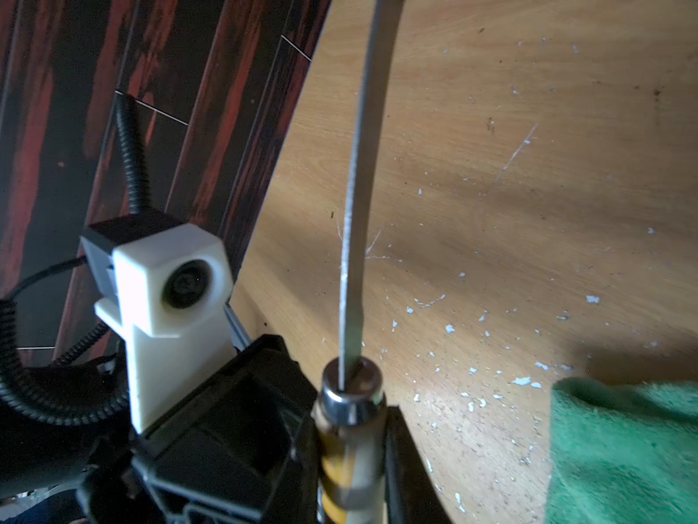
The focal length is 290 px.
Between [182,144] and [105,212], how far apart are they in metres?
0.179

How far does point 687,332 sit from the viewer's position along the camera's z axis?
0.642 feet

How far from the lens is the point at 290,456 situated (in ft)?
0.240

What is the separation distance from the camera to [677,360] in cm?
19.7

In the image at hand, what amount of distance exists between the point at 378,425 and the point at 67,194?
641mm

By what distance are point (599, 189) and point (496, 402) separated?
184 mm

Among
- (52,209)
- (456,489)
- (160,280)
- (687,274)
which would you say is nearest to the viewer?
(160,280)

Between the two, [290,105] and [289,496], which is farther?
[290,105]

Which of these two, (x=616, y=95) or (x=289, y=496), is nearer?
(x=289, y=496)

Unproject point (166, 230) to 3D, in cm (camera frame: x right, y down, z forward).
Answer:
(-6.6, -1.1, 10.4)

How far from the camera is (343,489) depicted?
0.082 meters

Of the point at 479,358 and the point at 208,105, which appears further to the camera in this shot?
the point at 208,105

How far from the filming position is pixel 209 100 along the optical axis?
0.557 metres

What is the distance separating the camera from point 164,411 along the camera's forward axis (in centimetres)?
11.7

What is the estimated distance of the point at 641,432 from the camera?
166mm

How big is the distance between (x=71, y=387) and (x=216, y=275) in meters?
0.104

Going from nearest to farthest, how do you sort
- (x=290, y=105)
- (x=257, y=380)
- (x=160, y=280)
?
1. (x=160, y=280)
2. (x=257, y=380)
3. (x=290, y=105)

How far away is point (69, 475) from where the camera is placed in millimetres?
137

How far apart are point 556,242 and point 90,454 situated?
335mm

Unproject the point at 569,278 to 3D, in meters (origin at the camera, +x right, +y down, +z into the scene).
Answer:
(0.177, 0.012, 0.242)

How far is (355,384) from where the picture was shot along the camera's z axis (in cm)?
7.8

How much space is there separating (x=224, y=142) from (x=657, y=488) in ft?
2.302

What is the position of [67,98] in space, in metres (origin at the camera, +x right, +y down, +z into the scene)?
(-0.433, -0.233, 0.434)
